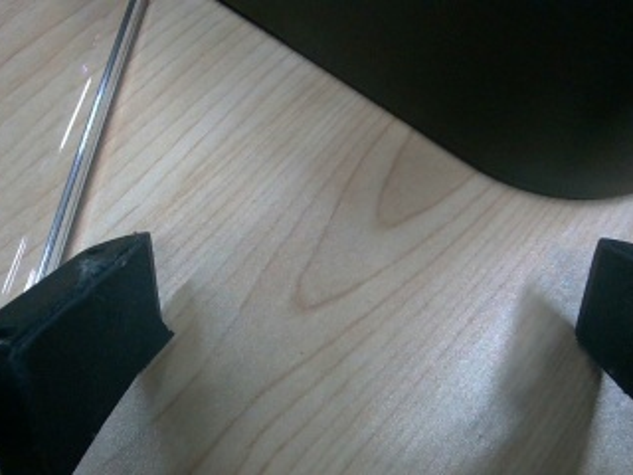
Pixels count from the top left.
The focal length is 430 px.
which is nearer, pixel (14, 329) or pixel (537, 155)
Answer in JSON.
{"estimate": "pixel (14, 329)"}
please estimate depth for pixel (388, 384)
Give it in centimetres. Answer in JSON.
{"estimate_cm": 9.0}
How much farther from the viewer is pixel (256, 141) than pixel (222, 365)? Give it in centimetres. Answer in JSON.
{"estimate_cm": 2.4}
Compute the depth of pixel (558, 361) in camera coordinates. Give it in centimetres. Answer in JSON.
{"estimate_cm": 9.0}
Taking 20 cm as the threshold, is pixel (343, 86) beyond it from the camera? Answer in JSON.
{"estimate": false}
